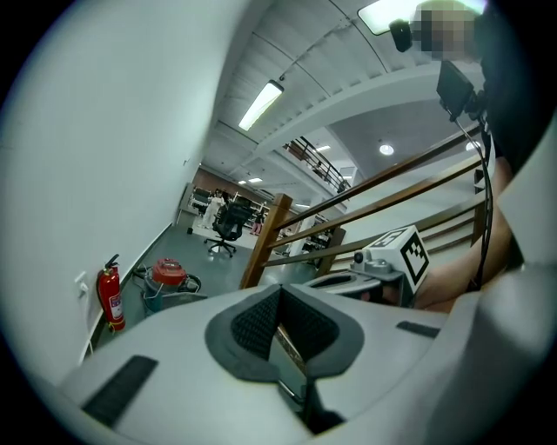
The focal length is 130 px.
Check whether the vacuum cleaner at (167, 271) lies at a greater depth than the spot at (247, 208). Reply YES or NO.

NO

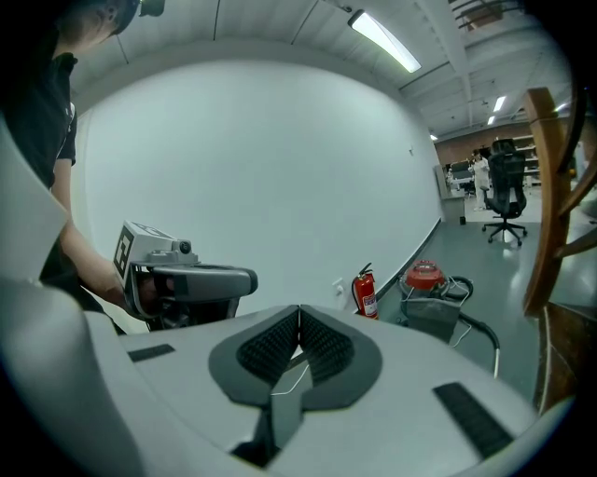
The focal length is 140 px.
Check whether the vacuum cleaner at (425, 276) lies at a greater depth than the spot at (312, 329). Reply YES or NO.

YES

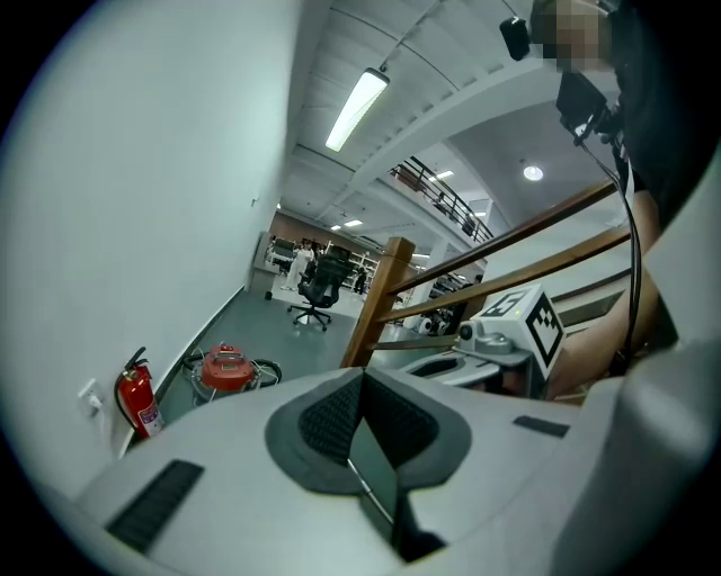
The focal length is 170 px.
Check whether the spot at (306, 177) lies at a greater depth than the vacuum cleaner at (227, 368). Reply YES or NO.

YES

